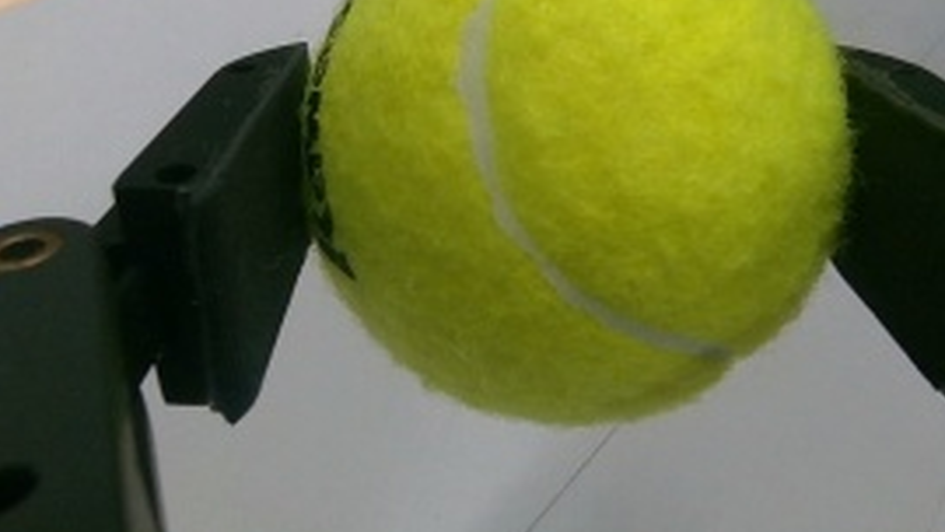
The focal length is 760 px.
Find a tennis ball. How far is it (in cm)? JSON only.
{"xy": [579, 138], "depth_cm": 7.8}
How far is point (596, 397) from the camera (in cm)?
8.8
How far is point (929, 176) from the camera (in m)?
0.09
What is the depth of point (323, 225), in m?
0.10
